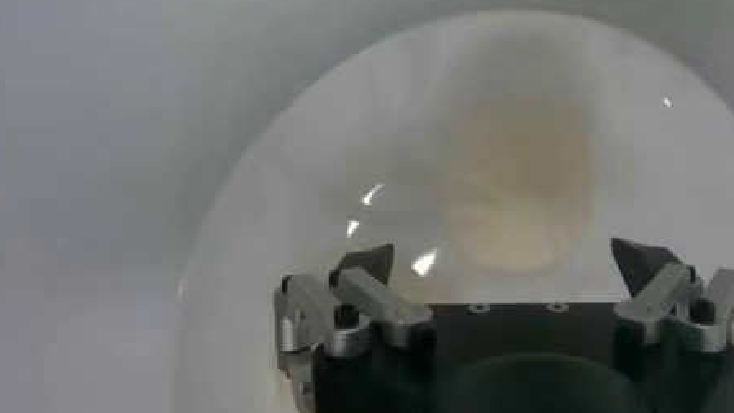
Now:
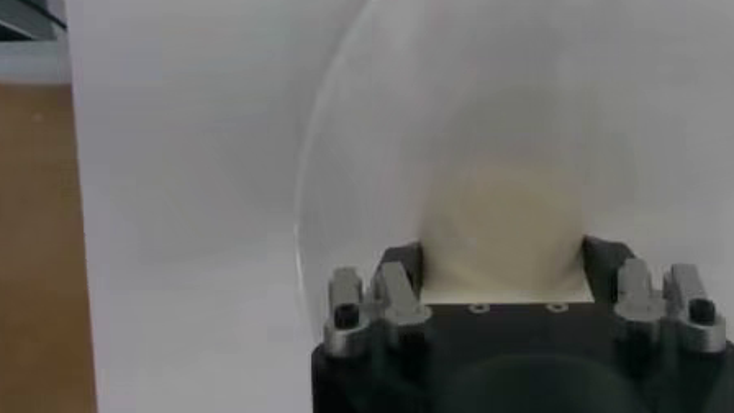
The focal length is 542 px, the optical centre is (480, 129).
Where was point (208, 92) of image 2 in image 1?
[95, 183]
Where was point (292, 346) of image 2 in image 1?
out of view
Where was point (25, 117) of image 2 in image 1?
out of view
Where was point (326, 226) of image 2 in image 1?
[205, 331]
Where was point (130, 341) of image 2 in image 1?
out of view
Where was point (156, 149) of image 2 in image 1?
[26, 238]
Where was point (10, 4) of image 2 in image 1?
out of view
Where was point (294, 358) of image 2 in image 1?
out of view
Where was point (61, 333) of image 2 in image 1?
out of view
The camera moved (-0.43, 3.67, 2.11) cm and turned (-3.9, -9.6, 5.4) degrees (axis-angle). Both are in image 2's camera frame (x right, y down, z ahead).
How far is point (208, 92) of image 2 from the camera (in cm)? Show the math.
Same point in image 1: (95, 183)
Lens distortion: small
Without the rotation = (95, 183) rotated by (3.9, 9.6, -5.4) degrees = (224, 171)
Disparity in y = 171 - 92 = 79 px
Pixels from centre = 171 - 129 = 42 px
Depth = (focal length * move down - pixels from centre * move ahead) / disparity = (542 * 3.67 - 42 * 2.11) / 79 = (1989.14 - 88.62) / 79 = 1900.52 / 79 = 24.1 cm
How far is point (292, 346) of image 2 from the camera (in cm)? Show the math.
Same point in image 1: out of view, so can't triangulate
Depth by eye ~ 24.9 cm
